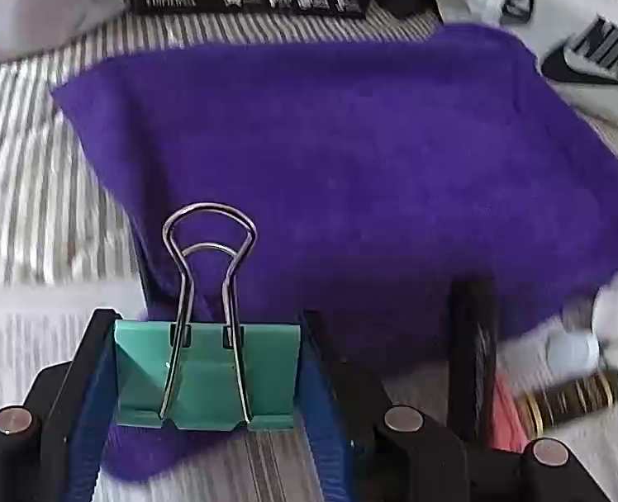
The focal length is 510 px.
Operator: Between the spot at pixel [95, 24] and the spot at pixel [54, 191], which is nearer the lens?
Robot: the spot at pixel [54, 191]
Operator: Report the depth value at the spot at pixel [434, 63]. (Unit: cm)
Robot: about 35.7 cm
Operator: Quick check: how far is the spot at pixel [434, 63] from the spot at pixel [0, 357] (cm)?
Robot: about 34.1 cm
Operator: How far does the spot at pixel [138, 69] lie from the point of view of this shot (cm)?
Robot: about 26.5 cm
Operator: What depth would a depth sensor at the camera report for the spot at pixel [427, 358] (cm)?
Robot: about 21.6 cm
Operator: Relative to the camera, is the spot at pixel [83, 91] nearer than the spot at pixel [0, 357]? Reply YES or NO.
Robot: NO
